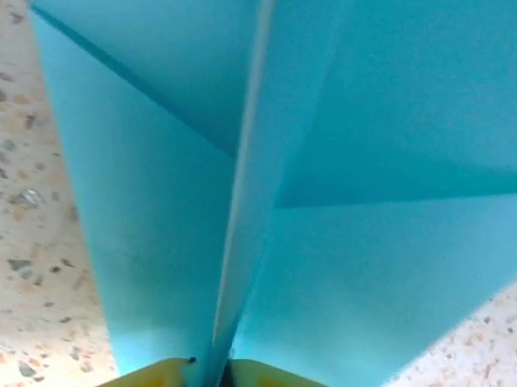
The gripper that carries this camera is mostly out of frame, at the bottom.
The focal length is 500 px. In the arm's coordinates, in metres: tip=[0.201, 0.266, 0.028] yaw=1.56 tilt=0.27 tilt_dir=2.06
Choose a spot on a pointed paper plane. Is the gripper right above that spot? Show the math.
Pointed paper plane: at (329, 93)
Spot straight below the gripper: (191, 333)
Offset right in the picture ≈ 0.029 m
Offset up in the picture ≈ 0.050 m
Picture right, in the arm's axes = (cos(yaw), sin(yaw)) = (cos(1.56), sin(1.56)) = (0.011, 1.000)
Picture up, in the arm's axes = (-sin(yaw), cos(yaw)) = (-1.000, 0.011)
Move = offset right × picture right + offset up × picture up = 0.029 × (0.011, 1.000) + 0.050 × (-1.000, 0.011) = (-0.050, 0.030) m
Goal = tip + move = (0.201, 0.266) + (-0.050, 0.030) = (0.151, 0.296) m
Distance to move = √((-0.050)² + 0.030²) = 0.058 m
Lined up (within 0.02 m)? 0.058 ≥ 0.02, so no
